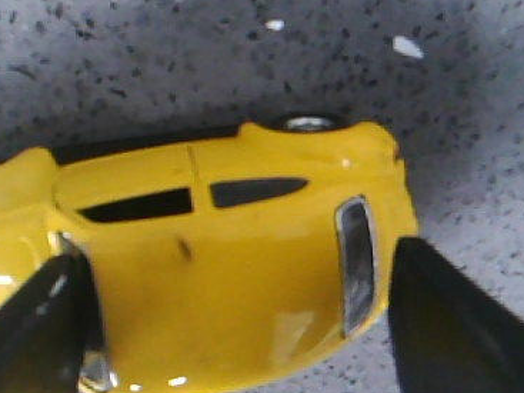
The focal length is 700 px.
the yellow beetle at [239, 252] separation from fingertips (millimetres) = 11
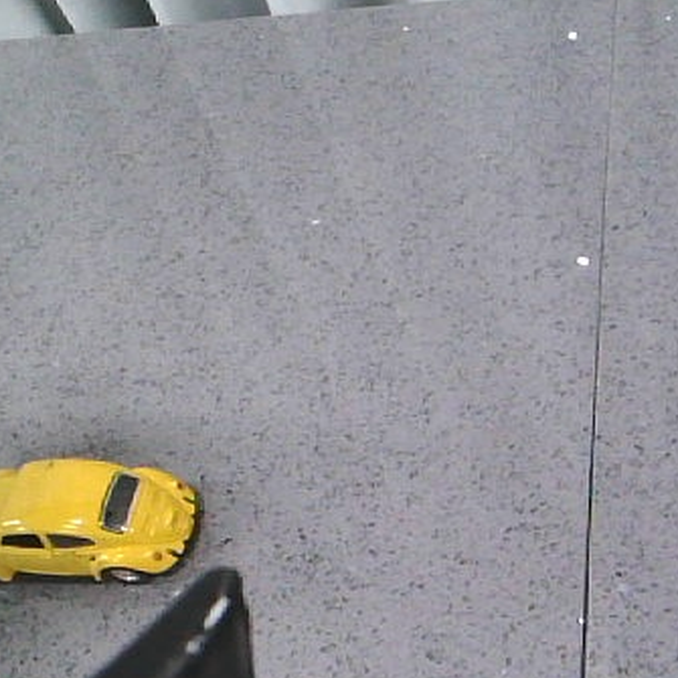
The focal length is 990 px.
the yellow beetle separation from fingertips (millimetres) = 318
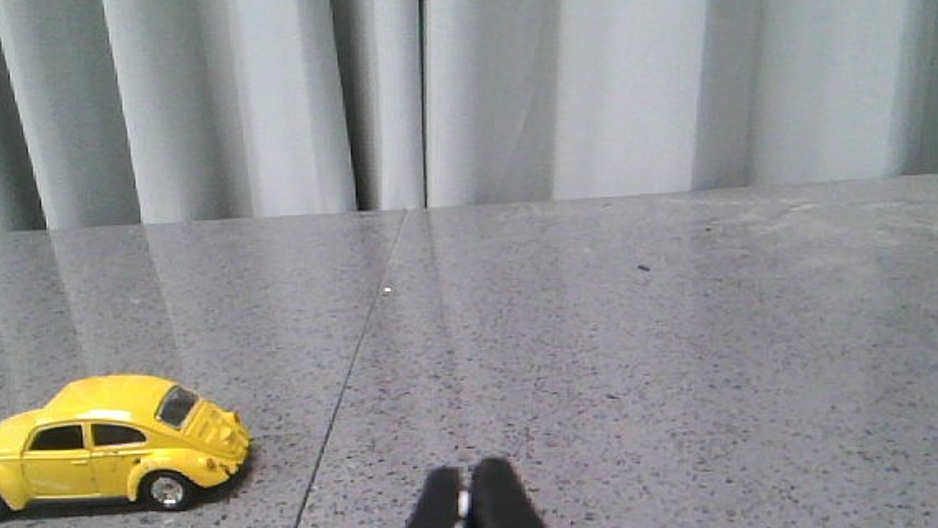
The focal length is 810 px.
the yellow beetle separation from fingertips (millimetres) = 216
